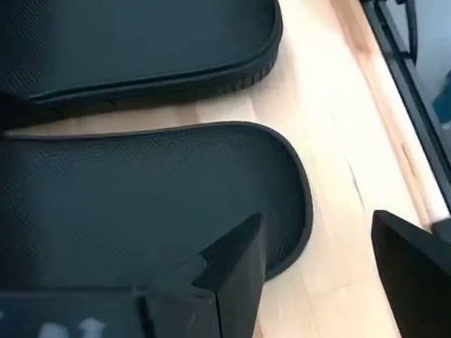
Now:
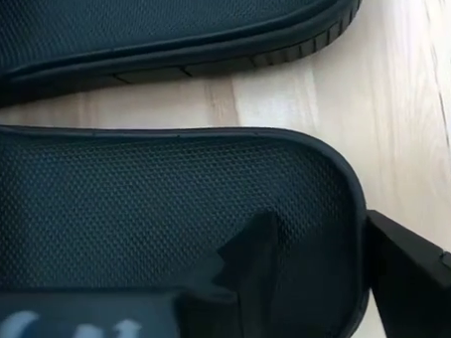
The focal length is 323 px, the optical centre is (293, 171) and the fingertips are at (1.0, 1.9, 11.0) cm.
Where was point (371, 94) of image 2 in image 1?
[289, 112]
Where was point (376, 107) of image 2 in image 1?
[293, 118]
